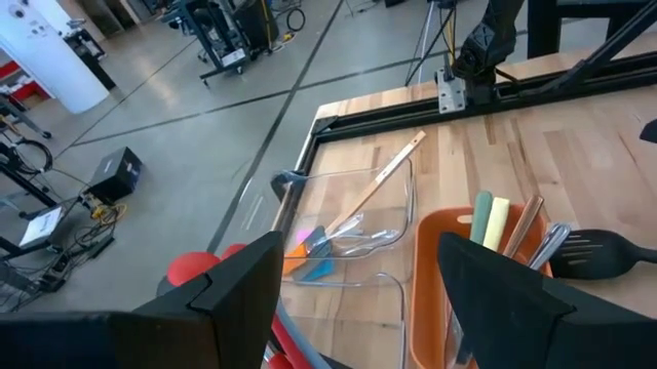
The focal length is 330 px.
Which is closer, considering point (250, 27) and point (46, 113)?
point (250, 27)

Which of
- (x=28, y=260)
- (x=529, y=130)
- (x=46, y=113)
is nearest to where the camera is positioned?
(x=529, y=130)

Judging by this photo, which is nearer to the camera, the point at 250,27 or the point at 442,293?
the point at 442,293

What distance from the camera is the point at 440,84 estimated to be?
75.1 centimetres

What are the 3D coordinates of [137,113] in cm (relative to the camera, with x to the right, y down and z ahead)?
(-266.4, -102.1, 451.9)

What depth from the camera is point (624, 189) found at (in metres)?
0.447

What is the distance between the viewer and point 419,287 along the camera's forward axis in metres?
0.377

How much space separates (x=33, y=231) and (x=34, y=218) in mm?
195

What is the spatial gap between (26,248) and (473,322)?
3.524m

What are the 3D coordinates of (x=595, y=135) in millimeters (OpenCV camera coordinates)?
(425, -83, 528)

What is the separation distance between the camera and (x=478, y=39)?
0.554m

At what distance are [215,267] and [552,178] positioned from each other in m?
0.556

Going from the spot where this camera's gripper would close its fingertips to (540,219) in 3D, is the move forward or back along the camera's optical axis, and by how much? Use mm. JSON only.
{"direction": "forward", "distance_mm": 267}

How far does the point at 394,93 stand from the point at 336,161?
253 millimetres

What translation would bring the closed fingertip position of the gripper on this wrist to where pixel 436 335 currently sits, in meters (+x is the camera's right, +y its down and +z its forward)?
(0.113, 0.155, 0.278)

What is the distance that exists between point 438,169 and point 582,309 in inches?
22.17

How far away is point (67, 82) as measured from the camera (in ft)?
16.552

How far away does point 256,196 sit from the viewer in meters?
2.252

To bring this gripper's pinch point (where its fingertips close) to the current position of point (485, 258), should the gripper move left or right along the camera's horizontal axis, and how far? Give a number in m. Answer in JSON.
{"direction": "right", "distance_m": 0.028}

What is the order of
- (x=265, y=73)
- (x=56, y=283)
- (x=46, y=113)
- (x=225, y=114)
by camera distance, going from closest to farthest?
1. (x=56, y=283)
2. (x=225, y=114)
3. (x=265, y=73)
4. (x=46, y=113)

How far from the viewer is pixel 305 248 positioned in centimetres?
53.6

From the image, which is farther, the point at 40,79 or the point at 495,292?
the point at 40,79

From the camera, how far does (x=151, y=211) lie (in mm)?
2586

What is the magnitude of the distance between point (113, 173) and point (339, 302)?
3.048 metres

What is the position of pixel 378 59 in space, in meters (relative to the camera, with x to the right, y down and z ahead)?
(0.442, -1.209, 3.134)

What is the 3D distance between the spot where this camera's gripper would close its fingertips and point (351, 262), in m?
0.423

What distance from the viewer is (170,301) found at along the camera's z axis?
62 mm
